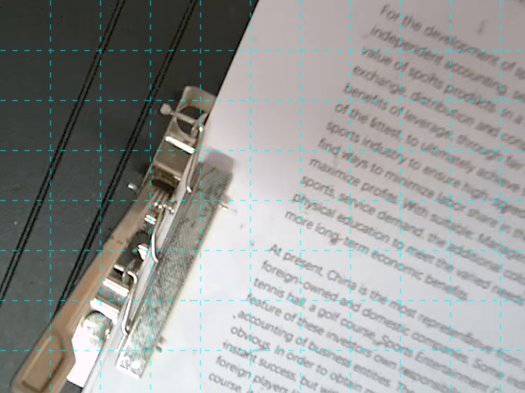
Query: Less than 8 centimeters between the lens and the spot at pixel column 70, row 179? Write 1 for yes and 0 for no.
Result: 0
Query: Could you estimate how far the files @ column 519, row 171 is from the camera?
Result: Looks like 17.8 centimeters.
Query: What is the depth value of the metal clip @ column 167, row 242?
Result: The camera is 16.1 centimeters from the metal clip @ column 167, row 242.
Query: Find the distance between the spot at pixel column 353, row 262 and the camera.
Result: That's 17.5 centimeters.
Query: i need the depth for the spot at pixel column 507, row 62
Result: It's roughly 17.0 centimeters from the lens.
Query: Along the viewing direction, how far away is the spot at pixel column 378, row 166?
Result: Around 17.0 centimeters.
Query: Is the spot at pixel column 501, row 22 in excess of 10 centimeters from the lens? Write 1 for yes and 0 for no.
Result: 1
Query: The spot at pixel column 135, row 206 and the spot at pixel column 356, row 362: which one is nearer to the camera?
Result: I'd say the spot at pixel column 135, row 206.
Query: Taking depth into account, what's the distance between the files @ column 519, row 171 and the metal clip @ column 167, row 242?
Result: My estimate is 10.3 centimeters.
